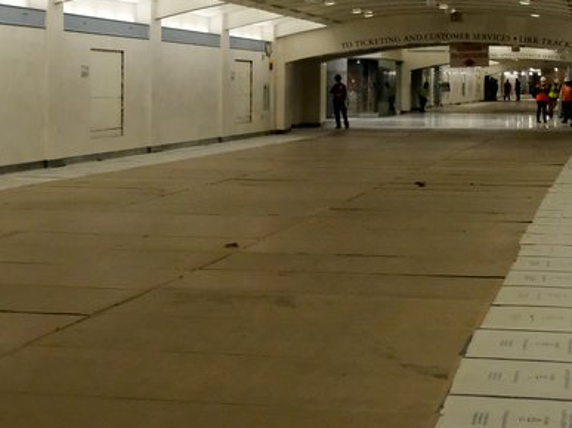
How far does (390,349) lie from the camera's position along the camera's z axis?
278 inches

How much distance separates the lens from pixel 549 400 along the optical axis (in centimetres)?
585

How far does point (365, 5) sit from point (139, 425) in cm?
2831

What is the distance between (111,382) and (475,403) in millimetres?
1943

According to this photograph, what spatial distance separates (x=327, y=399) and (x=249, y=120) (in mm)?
30737

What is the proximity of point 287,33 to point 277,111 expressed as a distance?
2.66m

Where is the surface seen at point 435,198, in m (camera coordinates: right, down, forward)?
(2.13, -0.23, 16.38)

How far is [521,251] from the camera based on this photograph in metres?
11.1

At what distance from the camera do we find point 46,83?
22.7 meters

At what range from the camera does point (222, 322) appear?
7826 millimetres

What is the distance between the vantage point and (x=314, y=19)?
121 feet

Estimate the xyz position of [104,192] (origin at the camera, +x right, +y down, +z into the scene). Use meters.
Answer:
(-2.77, -0.33, 17.45)

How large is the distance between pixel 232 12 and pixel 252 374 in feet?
90.5

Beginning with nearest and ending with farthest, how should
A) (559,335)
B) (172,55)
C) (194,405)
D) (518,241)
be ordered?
(194,405) → (559,335) → (518,241) → (172,55)

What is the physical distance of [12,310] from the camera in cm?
825

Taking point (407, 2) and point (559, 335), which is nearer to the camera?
point (559, 335)

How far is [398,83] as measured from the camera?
6226 centimetres

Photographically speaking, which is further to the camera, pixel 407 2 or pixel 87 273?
pixel 407 2

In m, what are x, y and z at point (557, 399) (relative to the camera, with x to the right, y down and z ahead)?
(1.38, 0.94, 5.88)

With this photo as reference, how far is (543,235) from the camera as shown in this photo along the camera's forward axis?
12342mm

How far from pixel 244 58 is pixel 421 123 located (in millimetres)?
13090

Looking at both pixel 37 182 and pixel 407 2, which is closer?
pixel 37 182

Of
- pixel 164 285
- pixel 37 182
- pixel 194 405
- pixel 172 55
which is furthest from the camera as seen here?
pixel 172 55
